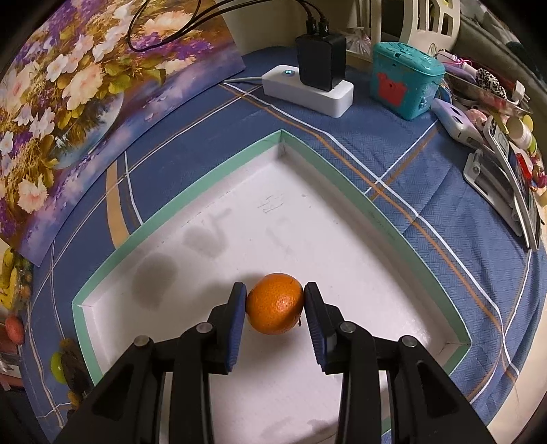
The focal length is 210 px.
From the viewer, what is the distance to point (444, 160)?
0.534ft

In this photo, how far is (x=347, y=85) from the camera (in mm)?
189

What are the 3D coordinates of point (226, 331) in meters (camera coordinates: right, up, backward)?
(-0.018, -0.038, -0.076)

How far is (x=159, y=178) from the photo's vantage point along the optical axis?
20.8 cm

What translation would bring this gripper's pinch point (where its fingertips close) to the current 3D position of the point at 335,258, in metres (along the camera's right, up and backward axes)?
(0.045, 0.019, -0.020)

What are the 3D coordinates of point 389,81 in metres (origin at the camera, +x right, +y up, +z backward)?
(0.137, 0.179, -0.167)

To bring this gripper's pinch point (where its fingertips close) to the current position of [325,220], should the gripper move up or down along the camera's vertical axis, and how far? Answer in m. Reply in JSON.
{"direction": "up", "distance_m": 0.048}

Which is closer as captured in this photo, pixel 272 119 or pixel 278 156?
pixel 278 156

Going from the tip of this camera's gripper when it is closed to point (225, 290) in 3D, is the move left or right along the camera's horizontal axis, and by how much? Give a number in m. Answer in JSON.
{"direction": "left", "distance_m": 0.037}

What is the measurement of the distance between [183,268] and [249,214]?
74 millimetres

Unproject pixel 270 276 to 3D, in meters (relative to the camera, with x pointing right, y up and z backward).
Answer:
(-0.001, -0.024, -0.119)

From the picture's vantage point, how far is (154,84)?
22.0 cm

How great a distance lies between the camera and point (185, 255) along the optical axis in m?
0.170

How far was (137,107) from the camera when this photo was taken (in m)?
0.230

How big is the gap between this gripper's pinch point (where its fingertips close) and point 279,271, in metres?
0.025

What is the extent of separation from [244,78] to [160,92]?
0.135 m

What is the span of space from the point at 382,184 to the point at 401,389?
0.163 metres

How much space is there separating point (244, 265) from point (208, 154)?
0.433 ft

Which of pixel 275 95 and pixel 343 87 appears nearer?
pixel 343 87

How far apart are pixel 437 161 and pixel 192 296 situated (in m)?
0.275

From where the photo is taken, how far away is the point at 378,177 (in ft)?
0.551

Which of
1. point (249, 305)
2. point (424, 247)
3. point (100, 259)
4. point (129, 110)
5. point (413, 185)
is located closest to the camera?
point (249, 305)

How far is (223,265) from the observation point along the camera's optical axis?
6.35 inches

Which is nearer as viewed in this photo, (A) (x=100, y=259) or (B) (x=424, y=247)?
(B) (x=424, y=247)

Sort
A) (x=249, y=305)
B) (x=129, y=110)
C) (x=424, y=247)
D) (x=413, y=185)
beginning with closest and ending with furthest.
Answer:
(x=249, y=305), (x=424, y=247), (x=413, y=185), (x=129, y=110)

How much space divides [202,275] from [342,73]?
0.829 feet

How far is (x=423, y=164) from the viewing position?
0.541ft
